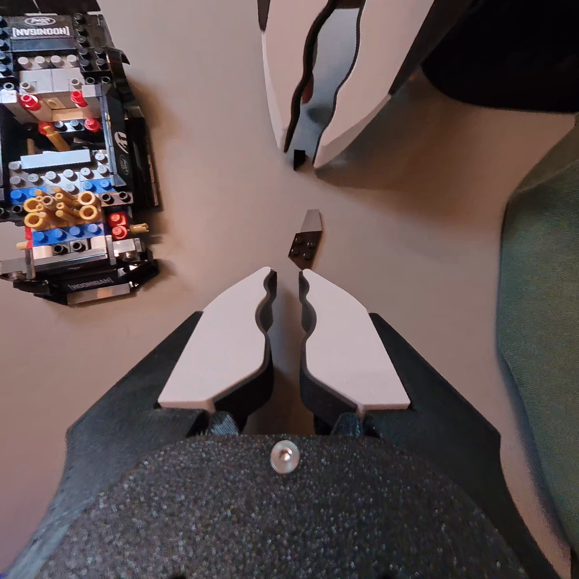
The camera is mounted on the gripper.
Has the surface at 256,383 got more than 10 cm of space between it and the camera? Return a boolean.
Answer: False
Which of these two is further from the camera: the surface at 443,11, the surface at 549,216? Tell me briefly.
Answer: Looks like the surface at 549,216.
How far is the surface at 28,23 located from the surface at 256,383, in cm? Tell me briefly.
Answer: My estimate is 23.4 cm.
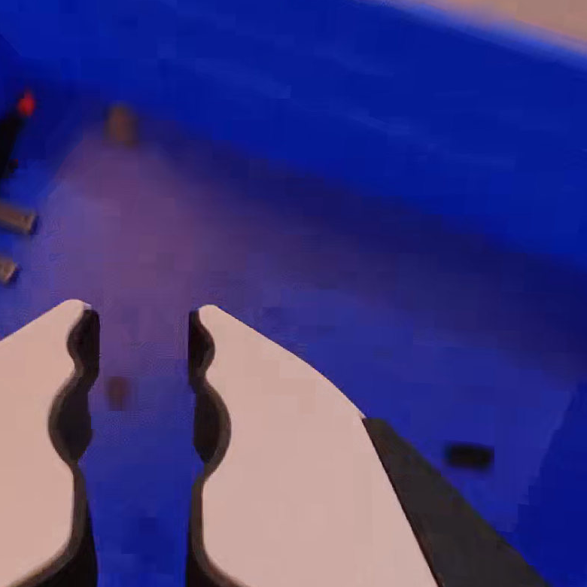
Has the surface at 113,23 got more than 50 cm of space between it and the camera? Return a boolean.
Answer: False
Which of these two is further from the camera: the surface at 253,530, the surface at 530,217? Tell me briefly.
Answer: Looks like the surface at 530,217.
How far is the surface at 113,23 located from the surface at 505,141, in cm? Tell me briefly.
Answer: My estimate is 13.3 cm.
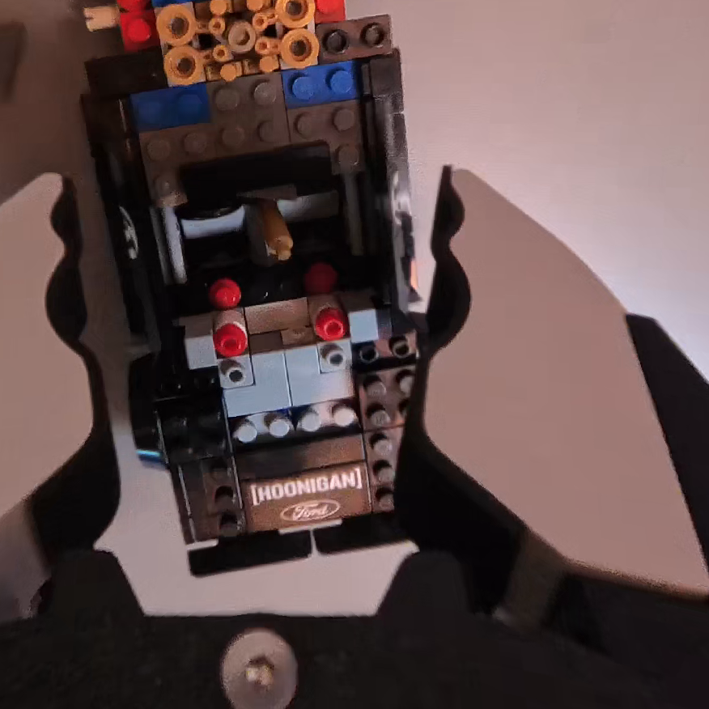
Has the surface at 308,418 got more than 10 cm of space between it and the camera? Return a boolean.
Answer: True
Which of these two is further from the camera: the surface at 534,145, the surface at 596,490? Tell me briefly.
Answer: Looks like the surface at 534,145.
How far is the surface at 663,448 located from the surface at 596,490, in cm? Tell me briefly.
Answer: My estimate is 1.1 cm.
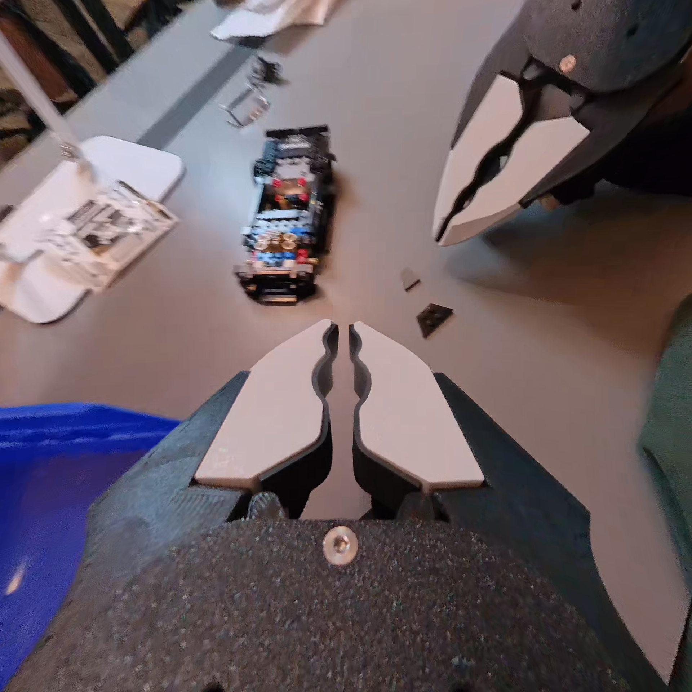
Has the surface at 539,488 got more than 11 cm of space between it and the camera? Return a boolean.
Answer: False
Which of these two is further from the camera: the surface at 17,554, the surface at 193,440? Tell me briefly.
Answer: Looks like the surface at 17,554.
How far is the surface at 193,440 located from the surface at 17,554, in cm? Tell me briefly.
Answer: My estimate is 26.9 cm.
